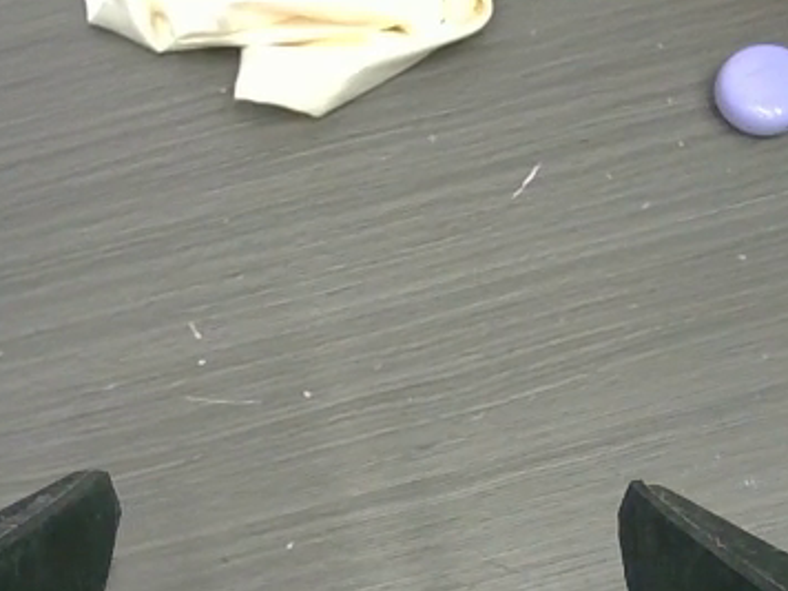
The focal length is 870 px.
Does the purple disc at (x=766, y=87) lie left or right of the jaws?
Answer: Right.
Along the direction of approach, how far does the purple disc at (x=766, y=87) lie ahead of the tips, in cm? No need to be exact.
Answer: ~31 centimetres.
